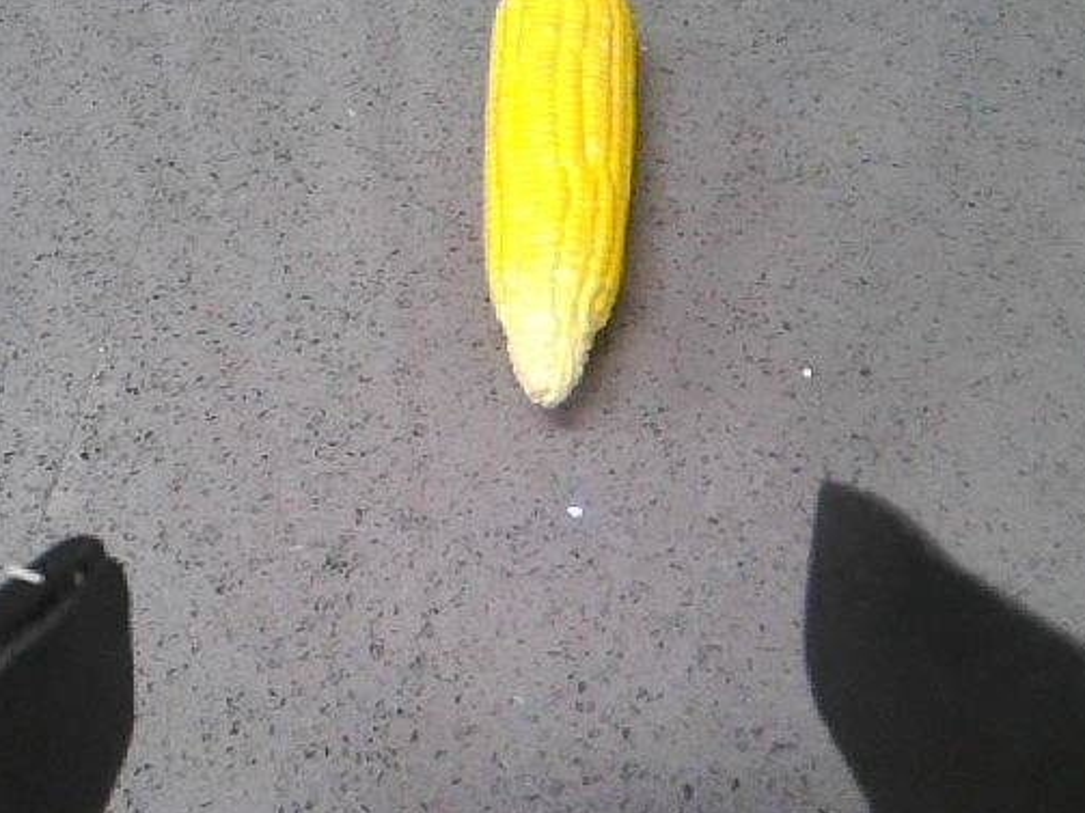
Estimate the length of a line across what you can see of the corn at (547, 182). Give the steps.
Physical size ≈ 4.4 cm
Endpoints: (486, 180), (629, 186)
Apparent size = √((629 − 486)² + (186 − 180)²) = 143 px
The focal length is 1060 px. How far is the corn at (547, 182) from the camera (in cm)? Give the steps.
Distance from the camera = focal length × physical size ÷ apparent size = 1060 × 4.4 ÷ 143 = 32.6 cm
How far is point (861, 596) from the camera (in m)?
0.103
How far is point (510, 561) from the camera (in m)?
0.288
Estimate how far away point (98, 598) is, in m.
0.106
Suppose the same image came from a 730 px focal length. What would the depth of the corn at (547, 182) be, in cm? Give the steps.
Distance from the camera = focal length × physical size ÷ apparent size = 730 × 4.4 ÷ 143 = 22.5 cm
